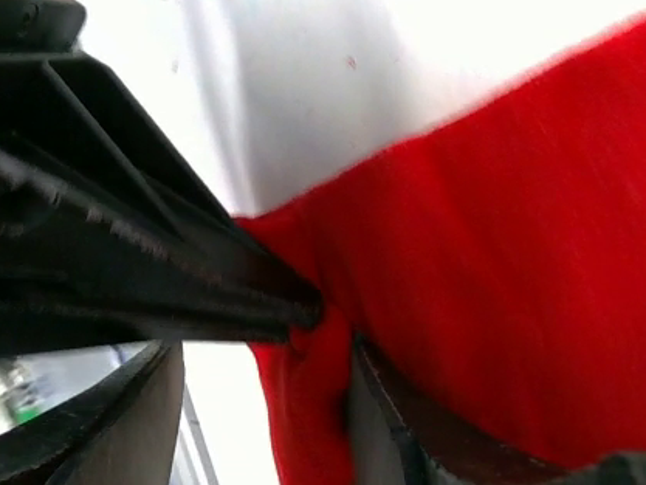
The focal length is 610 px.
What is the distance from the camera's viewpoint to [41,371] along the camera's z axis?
0.64 metres

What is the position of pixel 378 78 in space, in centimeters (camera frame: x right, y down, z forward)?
(1.1, -3.3, 12.7)

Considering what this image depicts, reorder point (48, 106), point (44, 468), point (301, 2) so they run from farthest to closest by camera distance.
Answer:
point (301, 2) → point (48, 106) → point (44, 468)

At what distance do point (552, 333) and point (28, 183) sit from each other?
3.39 inches

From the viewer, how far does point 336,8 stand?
130mm

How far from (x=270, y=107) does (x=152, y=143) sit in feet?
0.11

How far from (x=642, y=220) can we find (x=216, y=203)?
0.296 ft

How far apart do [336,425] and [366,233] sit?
50 mm

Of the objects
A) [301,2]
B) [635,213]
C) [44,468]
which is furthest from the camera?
[301,2]

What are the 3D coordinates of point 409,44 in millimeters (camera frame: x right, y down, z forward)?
(16, -38, 119)

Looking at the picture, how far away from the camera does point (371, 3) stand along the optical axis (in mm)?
123

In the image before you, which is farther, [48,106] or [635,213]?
[48,106]

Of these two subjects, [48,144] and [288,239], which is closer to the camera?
[48,144]

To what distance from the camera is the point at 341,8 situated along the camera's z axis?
12.9 cm

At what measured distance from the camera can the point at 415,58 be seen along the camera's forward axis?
0.12 metres

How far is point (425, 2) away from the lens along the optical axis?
0.11m

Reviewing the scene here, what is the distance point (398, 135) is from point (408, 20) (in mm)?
22

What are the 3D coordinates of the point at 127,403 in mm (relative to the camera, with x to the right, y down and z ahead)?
(-32, 26, 97)

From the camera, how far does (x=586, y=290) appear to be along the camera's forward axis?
9.8cm

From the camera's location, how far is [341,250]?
140 millimetres

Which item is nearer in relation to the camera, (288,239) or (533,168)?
(533,168)

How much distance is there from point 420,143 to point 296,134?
0.04 m

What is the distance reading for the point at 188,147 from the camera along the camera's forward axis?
0.20m
